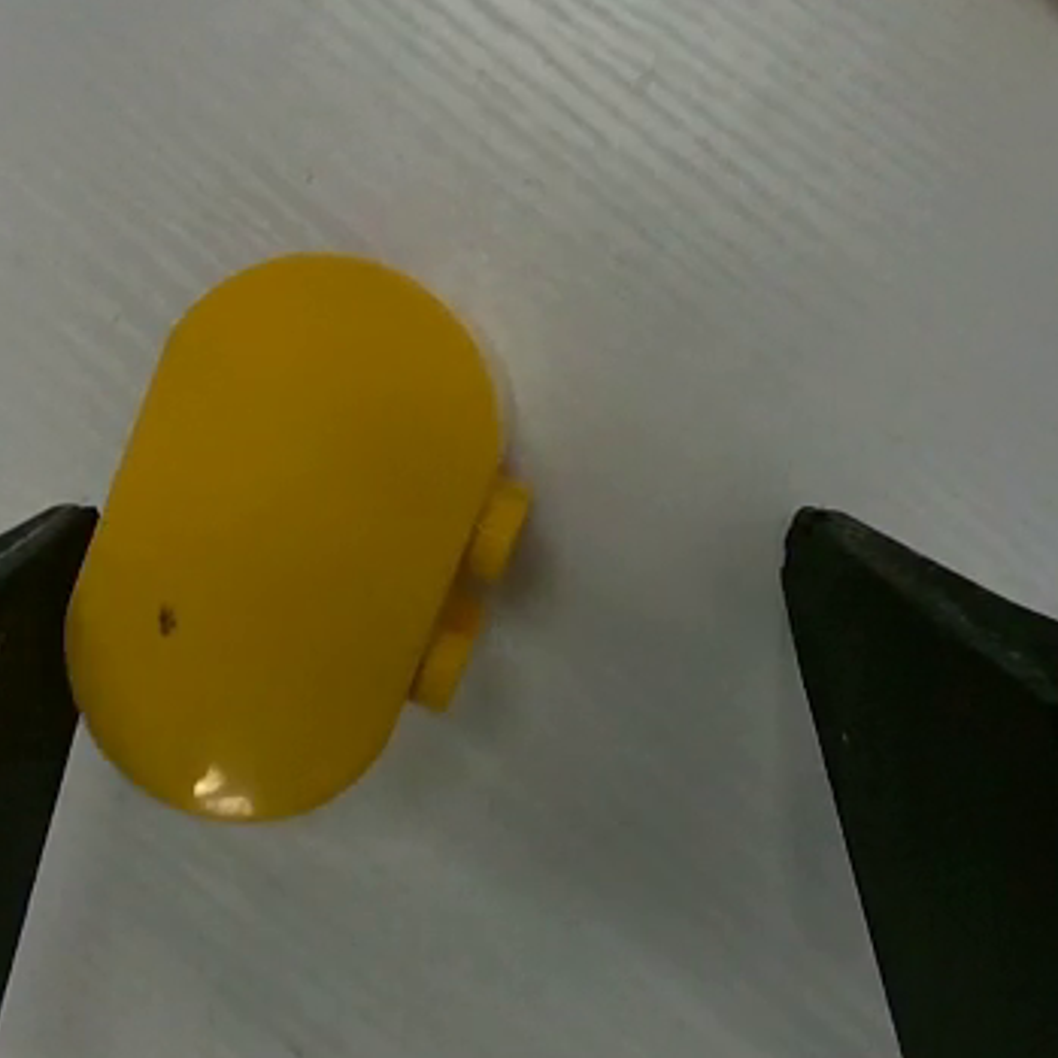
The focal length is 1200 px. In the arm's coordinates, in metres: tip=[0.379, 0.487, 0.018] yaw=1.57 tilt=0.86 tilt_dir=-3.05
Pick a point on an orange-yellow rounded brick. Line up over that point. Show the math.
Orange-yellow rounded brick: at (286, 532)
Going straight down, the gripper lands at: (438, 535)
Error right in the image ≈ -0.013 m
Error up in the image ≈ 0.004 m
Image right, in the arm's axes = (cos(yaw), sin(yaw)) = (cos(1.57), sin(1.57)) = (0.001, 1.000)
Image up, in the arm's axes = (-sin(yaw), cos(yaw)) = (-1.000, 0.001)
Move = error right × image right + error up × image up = -0.013 × (0.001, 1.000) + 0.004 × (-1.000, 0.001) = (-0.004, -0.013) m
Goal = tip + move = (0.379, 0.487) + (-0.004, -0.013) = (0.375, 0.474) m
Length of the move = √((-0.004)² + (-0.013)²) = 0.014 m
Lined up already (within 0.02 m)? 0.014 < 0.02, so yes
